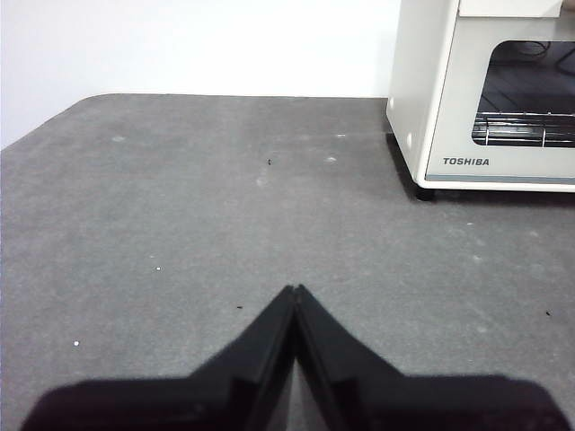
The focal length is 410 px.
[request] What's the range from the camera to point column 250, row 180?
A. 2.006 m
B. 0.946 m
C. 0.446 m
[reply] C
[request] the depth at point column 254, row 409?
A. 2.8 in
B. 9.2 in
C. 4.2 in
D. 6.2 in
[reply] A
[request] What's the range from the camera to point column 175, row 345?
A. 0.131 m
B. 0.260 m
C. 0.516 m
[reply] B
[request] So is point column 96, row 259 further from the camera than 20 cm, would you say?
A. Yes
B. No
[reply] A
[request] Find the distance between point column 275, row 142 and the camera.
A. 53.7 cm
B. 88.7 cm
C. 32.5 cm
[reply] A
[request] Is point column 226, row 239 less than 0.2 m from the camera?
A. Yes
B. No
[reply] B
